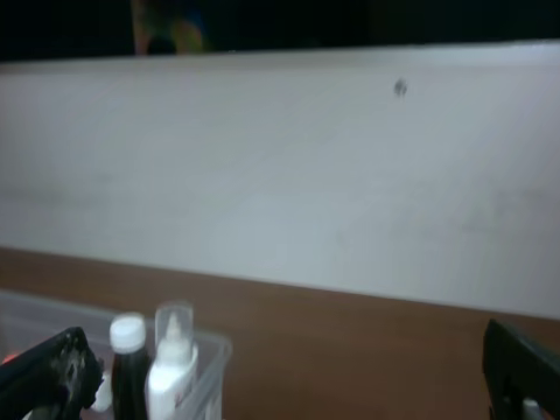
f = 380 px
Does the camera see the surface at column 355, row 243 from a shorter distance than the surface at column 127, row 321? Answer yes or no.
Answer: No
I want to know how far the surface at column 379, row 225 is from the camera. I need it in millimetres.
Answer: 622 millimeters
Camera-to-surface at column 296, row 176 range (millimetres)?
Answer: 636 millimeters
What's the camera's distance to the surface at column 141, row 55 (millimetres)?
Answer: 681 millimeters
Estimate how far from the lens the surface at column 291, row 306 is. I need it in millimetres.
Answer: 608 millimeters
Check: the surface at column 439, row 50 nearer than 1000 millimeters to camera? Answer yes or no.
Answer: Yes
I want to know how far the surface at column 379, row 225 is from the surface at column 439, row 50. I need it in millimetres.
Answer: 273 millimeters
